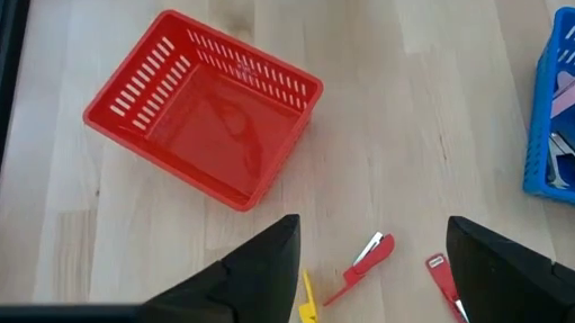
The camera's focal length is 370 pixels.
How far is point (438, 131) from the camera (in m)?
0.319
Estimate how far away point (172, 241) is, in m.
0.301
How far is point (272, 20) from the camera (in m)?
0.356
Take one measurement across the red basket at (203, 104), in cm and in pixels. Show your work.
Real size ≈ 15.0 cm
Edge pixels: (125, 58), (290, 152)
Apparent size = √((290 - 125)² + (152 - 58)²) = 190 px
